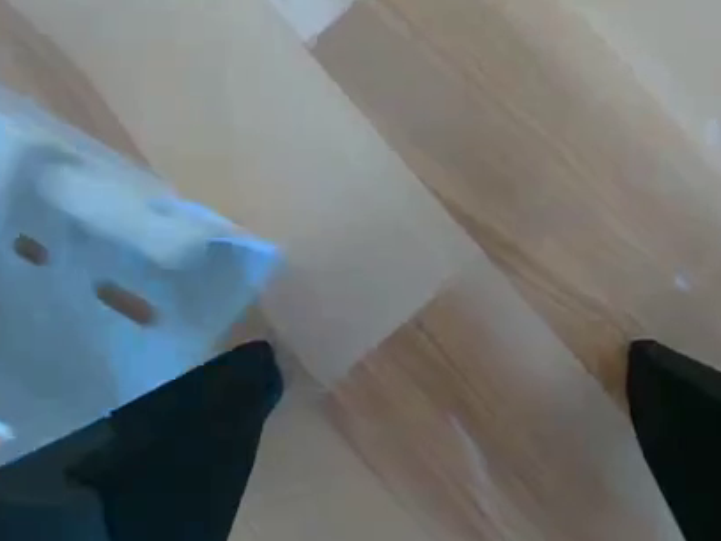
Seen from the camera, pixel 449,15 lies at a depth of 10 centimetres.
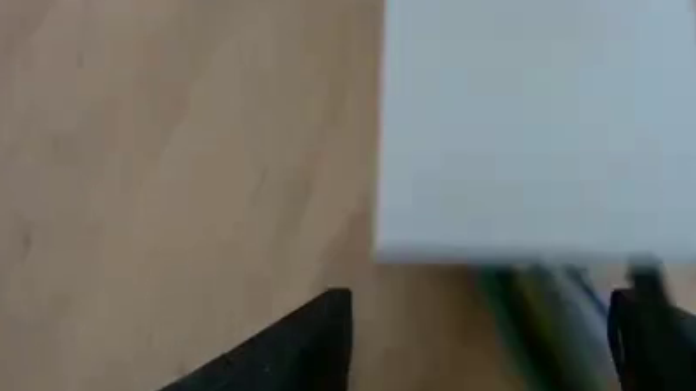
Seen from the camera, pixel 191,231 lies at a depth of 13 centimetres.
